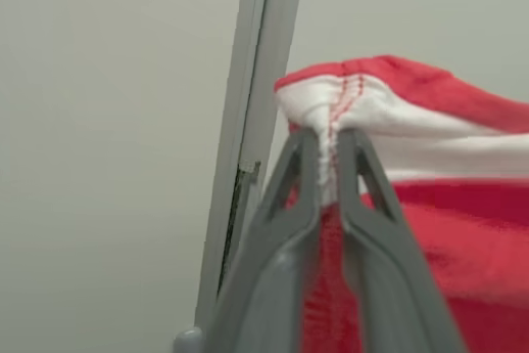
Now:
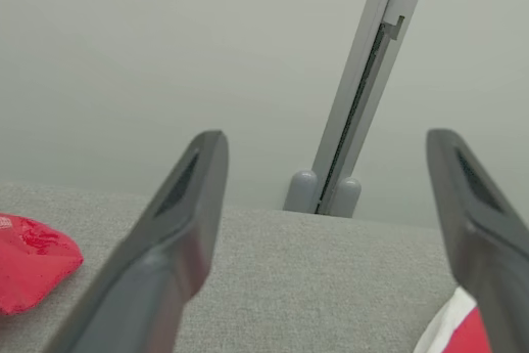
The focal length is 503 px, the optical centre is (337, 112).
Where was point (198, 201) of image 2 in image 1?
on the gripper
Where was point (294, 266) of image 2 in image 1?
out of view
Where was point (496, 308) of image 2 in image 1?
on the gripper
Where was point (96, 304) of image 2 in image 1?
on the gripper
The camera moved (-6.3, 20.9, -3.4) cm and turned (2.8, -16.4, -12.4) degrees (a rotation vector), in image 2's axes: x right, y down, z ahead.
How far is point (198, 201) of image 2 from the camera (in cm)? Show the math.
Match in image 1: it moves with the camera, so can't triangulate
Estimated depth ≈ 8.4 cm
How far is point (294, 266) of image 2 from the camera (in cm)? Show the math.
Match in image 1: out of view, so can't triangulate
Estimated depth ≈ 35.5 cm
